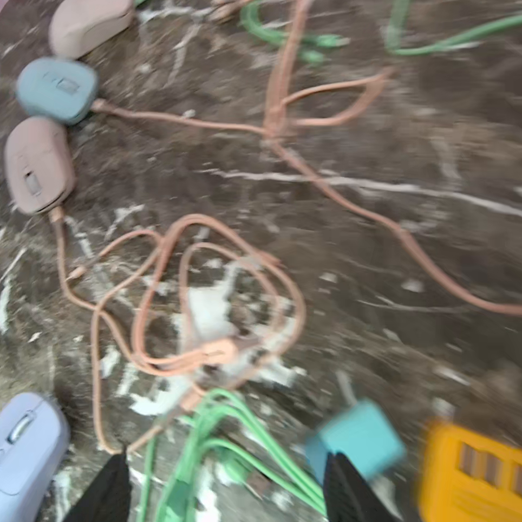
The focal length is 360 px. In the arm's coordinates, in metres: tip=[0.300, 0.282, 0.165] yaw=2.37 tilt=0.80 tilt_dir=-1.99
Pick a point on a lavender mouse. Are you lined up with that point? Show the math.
Lavender mouse: at (14, 469)
Going straight down, the gripper lands at: (306, 374)
Error right in the image ≈ -0.200 m
Error up in the image ≈ -0.063 m
Image right, in the arm's axes = (cos(yaw), sin(yaw)) = (cos(2.37), sin(2.37)) = (-0.717, 0.697)
Image up, in the arm's axes = (-sin(yaw), cos(yaw)) = (-0.697, -0.717)
Move = error right · image right + error up · image up = -0.200 · (-0.717, 0.697) + (-0.063) · (-0.697, -0.717) = (0.187, -0.094) m
Goal = tip + move = (0.300, 0.282) + (0.187, -0.094) = (0.487, 0.188) m
Length of the move = √(0.187² + (-0.094)²) = 0.209 m
Lined up (within 0.02 m)? 0.209 ≥ 0.02, so no
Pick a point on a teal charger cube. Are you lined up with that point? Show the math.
Teal charger cube: at (353, 441)
Going straight down, the gripper lands at: (306, 374)
Error right in the image ≈ 0.028 m
Error up in the image ≈ -0.026 m
Image right, in the arm's axes = (cos(yaw), sin(yaw)) = (cos(2.37), sin(2.37)) = (-0.717, 0.697)
Image up, in the arm's axes = (-sin(yaw), cos(yaw)) = (-0.697, -0.717)
Move = error right · image right + error up · image up = 0.028 · (-0.717, 0.697) + (-0.026) · (-0.697, -0.717) = (-0.002, 0.038) m
Goal = tip + move = (0.300, 0.282) + (-0.002, 0.038) = (0.298, 0.320) m
Length of the move = √((-0.002)² + 0.038²) = 0.038 m
Lined up (within 0.02 m)? 0.038 ≥ 0.02, so no
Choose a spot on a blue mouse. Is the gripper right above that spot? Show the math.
Blue mouse: at (56, 88)
Going straight down, the gripper lands at: (306, 374)
Error right in the image ≈ -0.236 m
Error up in the image ≈ 0.247 m
Image right, in the arm's axes = (cos(yaw), sin(yaw)) = (cos(2.37), sin(2.37)) = (-0.717, 0.697)
Image up, in the arm's axes = (-sin(yaw), cos(yaw)) = (-0.697, -0.717)
Move = error right · image right + error up · image up = -0.236 · (-0.717, 0.697) + 0.247 · (-0.697, -0.717) = (-0.003, -0.342) m
Goal = tip + move = (0.300, 0.282) + (-0.003, -0.342) = (0.297, -0.060) m
Length of the move = √((-0.003)² + (-0.342)²) = 0.342 m
Lined up (within 0.02 m)? 0.342 ≥ 0.02, so no
